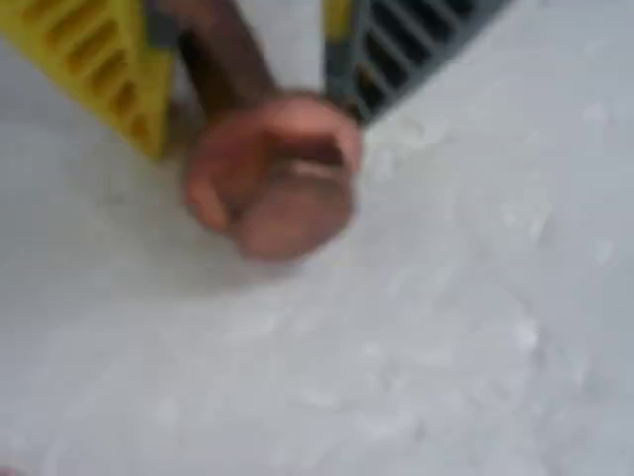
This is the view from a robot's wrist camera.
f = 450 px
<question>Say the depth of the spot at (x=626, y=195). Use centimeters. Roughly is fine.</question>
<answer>I'd say 12 centimeters.</answer>
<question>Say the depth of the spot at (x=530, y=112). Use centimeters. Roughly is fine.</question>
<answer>I'd say 12 centimeters.</answer>
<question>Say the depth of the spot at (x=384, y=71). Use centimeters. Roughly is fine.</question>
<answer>I'd say 8 centimeters.</answer>
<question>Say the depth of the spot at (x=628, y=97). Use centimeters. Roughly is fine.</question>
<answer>I'd say 12 centimeters.</answer>
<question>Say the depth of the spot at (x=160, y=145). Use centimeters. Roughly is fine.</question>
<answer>I'd say 11 centimeters.</answer>
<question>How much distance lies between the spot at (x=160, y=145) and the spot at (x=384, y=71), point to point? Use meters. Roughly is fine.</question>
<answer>Around 0.06 meters.</answer>
